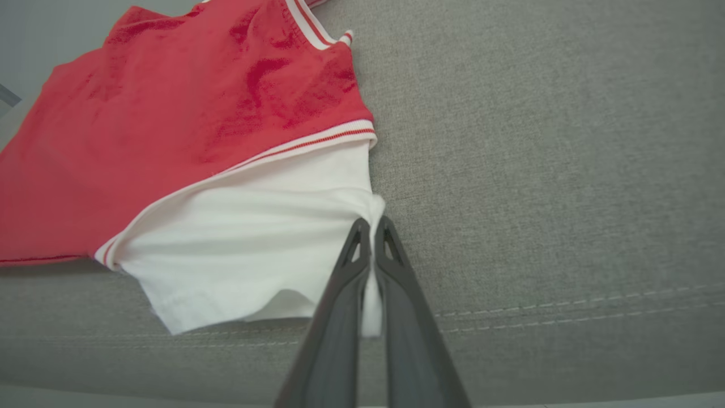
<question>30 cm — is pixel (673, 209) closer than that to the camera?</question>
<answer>Yes.</answer>
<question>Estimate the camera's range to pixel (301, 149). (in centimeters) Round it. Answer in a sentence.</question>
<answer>It's roughly 15 cm from the lens.</answer>
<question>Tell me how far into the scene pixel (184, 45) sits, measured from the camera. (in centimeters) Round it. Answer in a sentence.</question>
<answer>It's about 24 cm away.</answer>
